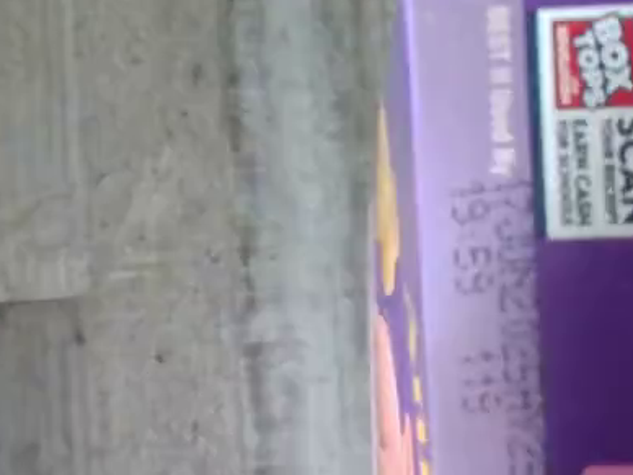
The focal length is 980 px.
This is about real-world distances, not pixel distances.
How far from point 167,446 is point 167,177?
4.21 inches

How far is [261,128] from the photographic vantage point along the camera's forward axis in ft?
1.300

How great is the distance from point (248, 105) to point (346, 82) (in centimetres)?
4.1

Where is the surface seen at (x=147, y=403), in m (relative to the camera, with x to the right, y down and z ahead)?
(-0.067, 0.066, 0.393)

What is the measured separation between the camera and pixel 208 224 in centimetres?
39.5

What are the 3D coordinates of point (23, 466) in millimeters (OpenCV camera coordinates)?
(-115, 89, 391)

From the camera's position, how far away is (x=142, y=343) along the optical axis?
0.393m

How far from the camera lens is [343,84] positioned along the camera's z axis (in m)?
0.398

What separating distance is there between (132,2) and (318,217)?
114mm

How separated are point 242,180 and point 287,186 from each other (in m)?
0.019

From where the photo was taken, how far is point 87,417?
1.287 ft

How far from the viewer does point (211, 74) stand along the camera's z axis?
0.395 m

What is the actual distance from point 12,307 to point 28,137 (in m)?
0.067

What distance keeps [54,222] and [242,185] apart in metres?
0.075

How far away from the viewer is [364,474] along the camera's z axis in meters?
0.398

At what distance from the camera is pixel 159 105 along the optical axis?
39.4 cm

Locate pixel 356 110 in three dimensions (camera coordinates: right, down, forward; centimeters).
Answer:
(1.6, -5.2, 39.8)

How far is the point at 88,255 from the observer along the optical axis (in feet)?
1.288
